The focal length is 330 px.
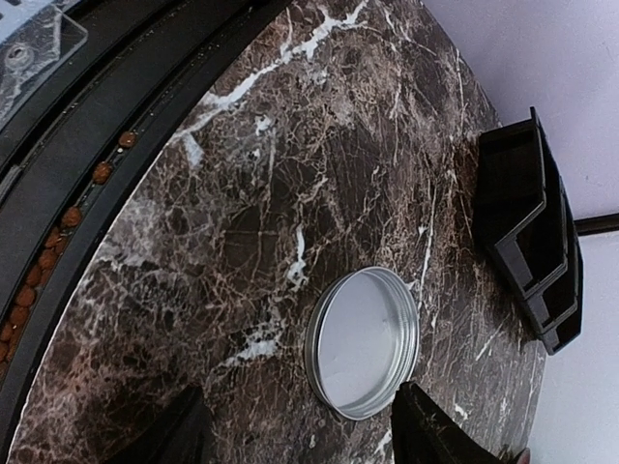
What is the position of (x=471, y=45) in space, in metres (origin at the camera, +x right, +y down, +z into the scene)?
(0.251, -0.274, 0.389)

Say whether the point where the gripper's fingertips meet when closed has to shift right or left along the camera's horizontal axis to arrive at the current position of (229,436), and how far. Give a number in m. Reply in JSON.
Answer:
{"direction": "left", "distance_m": 0.032}

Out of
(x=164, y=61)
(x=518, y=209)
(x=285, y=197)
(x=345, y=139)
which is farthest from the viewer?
(x=518, y=209)

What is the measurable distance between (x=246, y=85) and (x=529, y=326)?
508 millimetres

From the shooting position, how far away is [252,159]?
154mm

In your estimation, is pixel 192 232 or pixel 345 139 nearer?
pixel 192 232

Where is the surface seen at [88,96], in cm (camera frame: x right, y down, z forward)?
(-8.6, -5.5, 10.8)

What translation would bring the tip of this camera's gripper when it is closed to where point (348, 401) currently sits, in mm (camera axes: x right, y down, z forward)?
(27, 44, 78)

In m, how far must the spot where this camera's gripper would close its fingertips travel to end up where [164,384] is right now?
0.06

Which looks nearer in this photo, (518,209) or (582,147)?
(518,209)

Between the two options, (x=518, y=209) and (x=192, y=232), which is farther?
(x=518, y=209)

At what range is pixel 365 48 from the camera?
0.23 m

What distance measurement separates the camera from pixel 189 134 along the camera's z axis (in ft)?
0.44

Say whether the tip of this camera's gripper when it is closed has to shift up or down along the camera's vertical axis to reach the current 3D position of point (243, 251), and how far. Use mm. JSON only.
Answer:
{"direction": "up", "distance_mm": 43}

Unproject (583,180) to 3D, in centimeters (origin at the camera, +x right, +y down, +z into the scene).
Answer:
(57.0, -10.5, 49.2)

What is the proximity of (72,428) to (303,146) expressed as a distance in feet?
0.56

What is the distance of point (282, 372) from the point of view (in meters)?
0.15

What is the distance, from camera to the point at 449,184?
0.28 m

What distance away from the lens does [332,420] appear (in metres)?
0.16

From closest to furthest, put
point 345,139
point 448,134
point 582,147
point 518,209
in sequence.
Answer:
point 345,139 → point 518,209 → point 448,134 → point 582,147

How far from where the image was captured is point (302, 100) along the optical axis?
179mm

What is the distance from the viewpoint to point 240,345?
13.8cm

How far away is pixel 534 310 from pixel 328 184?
0.33 meters

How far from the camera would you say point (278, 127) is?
166 mm

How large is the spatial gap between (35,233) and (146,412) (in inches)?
3.16

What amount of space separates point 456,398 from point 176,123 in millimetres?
300

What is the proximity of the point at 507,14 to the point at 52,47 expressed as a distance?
1.637 ft
